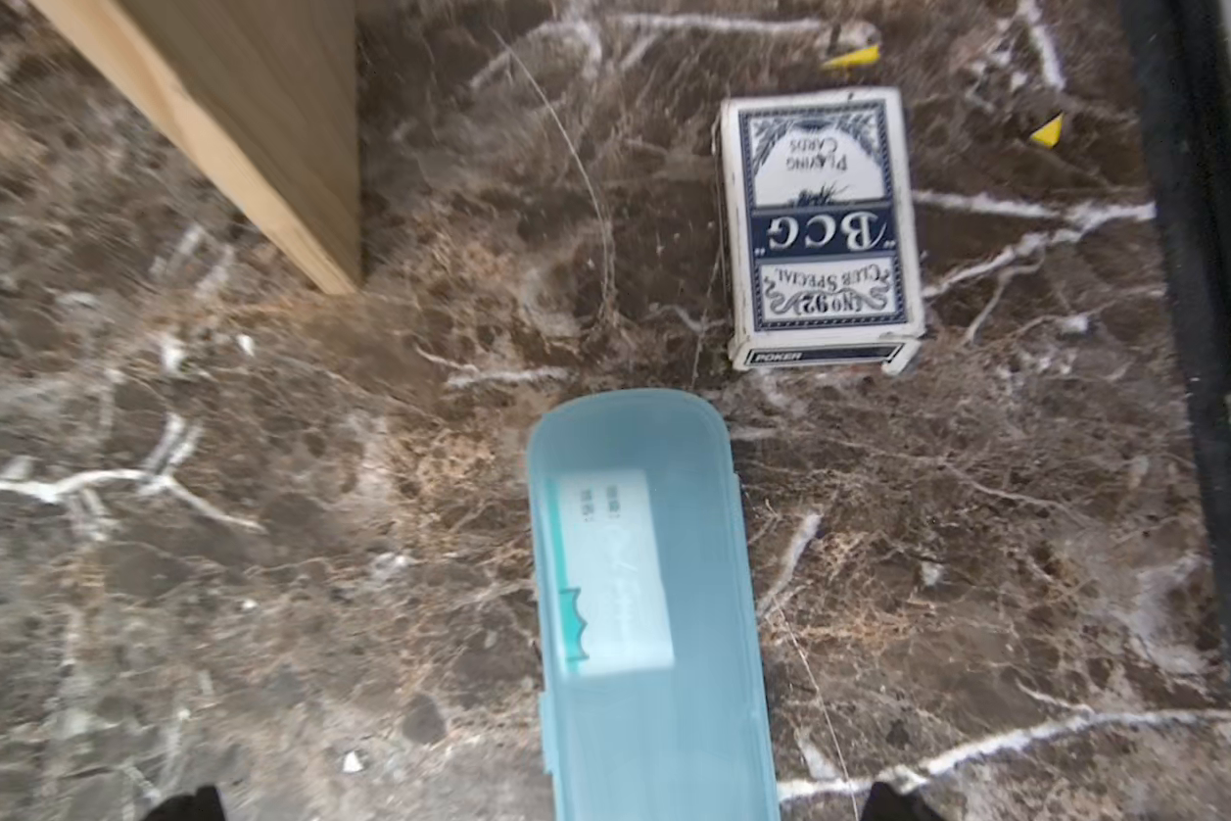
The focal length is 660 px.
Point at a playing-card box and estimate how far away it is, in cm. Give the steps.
Location: (820, 215)
Edges: (815, 93), (829, 362)
Span in pixels = √((829 − 815)² + (362 − 93)²) = 269 px
Physical span ≈ 9.5 cm
Distance from the camera = focal length × physical span ÷ span in pixels = 660 × 9.5 ÷ 269 = 23.3 cm
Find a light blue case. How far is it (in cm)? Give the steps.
Location: (656, 733)
Edges: (542, 724), (763, 697)
Span in pixels = √((763 − 542)² + (724 − 697)²) = 223 px
Physical span ≈ 7.7 cm
Distance from the camera = focal length × physical span ÷ span in pixels = 660 × 7.7 ÷ 223 = 22.8 cm
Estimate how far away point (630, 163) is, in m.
0.269
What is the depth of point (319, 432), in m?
0.263
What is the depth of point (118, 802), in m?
0.249
